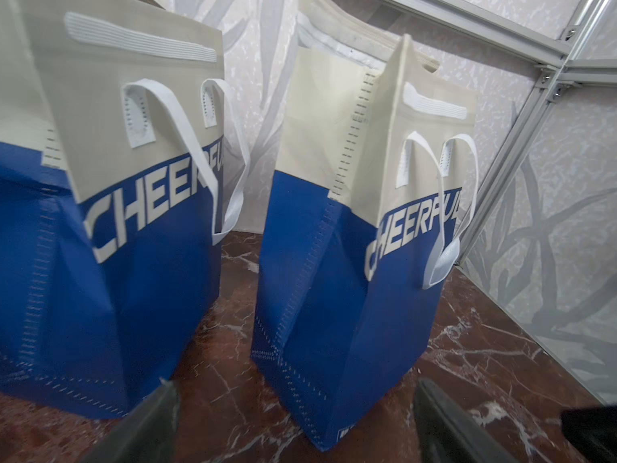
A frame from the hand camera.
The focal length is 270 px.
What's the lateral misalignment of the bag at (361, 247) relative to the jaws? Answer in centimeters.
3.8 centimeters right
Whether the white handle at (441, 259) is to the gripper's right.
yes
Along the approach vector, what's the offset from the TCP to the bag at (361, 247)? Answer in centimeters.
7.7 centimeters
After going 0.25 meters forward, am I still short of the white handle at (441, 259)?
no
